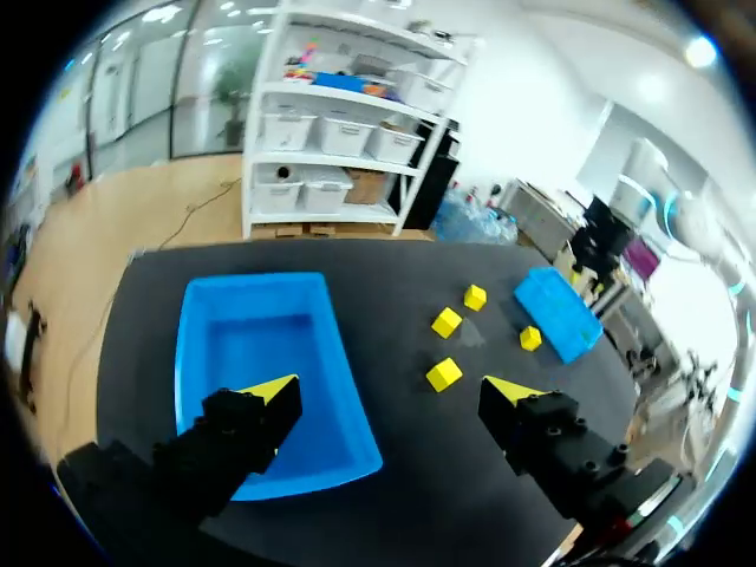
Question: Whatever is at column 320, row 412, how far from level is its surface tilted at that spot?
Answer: 1°

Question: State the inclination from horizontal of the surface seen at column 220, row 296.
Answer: 88°

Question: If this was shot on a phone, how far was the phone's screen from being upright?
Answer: 42°

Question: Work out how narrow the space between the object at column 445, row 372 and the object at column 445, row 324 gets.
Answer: 59 millimetres

